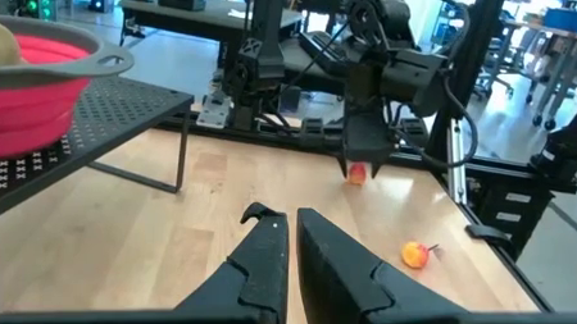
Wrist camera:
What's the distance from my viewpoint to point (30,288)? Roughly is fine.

36 cm

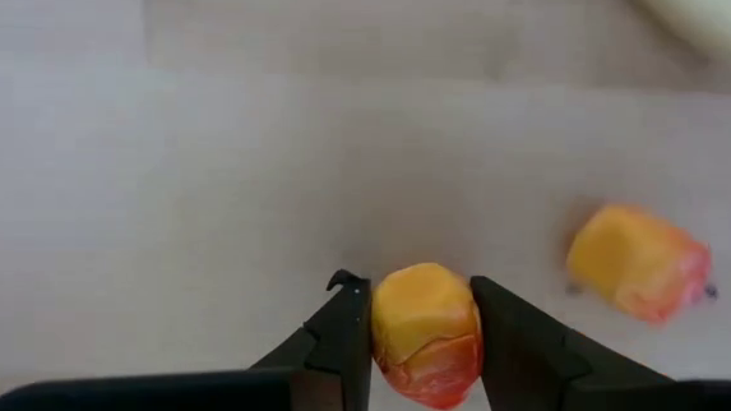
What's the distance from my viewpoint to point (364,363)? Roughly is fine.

8 cm

